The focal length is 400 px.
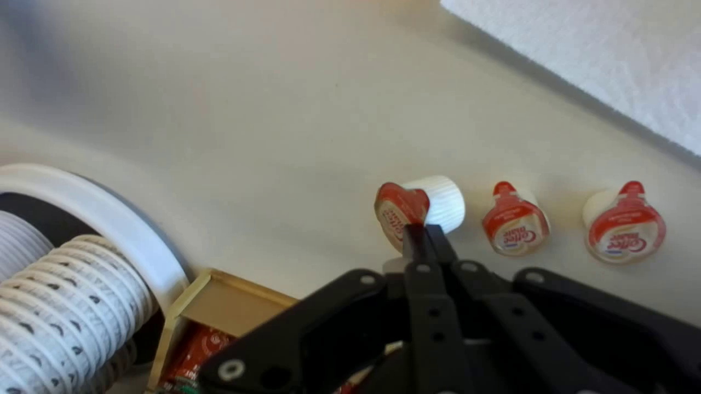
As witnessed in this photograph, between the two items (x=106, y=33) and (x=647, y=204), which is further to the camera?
(x=106, y=33)

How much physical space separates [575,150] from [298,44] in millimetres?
163

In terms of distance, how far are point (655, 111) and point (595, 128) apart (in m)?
0.026

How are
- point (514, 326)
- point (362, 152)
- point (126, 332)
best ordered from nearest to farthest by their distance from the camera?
point (514, 326) → point (362, 152) → point (126, 332)

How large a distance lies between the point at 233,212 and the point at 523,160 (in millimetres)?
204

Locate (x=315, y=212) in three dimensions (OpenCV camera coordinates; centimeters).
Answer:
(-2.6, 0.9, 28.1)

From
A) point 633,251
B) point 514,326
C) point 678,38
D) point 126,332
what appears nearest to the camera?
point 514,326

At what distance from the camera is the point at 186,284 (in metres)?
0.337

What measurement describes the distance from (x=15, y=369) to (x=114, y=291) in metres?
0.072

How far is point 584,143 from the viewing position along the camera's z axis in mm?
212

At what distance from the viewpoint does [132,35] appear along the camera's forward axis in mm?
255

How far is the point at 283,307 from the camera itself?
0.323 meters

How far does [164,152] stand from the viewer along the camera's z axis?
29.4cm

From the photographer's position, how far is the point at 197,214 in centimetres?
31.4

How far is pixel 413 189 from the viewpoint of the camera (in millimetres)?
189

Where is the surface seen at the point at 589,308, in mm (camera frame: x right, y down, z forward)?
(62, 29, 106)

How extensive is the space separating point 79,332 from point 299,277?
151 millimetres

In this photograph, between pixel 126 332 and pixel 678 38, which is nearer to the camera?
pixel 678 38

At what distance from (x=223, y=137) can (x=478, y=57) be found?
0.555 ft

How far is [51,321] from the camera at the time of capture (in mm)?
260

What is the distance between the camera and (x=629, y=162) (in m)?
0.210

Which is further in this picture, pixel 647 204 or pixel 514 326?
pixel 647 204

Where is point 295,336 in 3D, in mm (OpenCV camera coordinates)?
(-14, 33, 95)
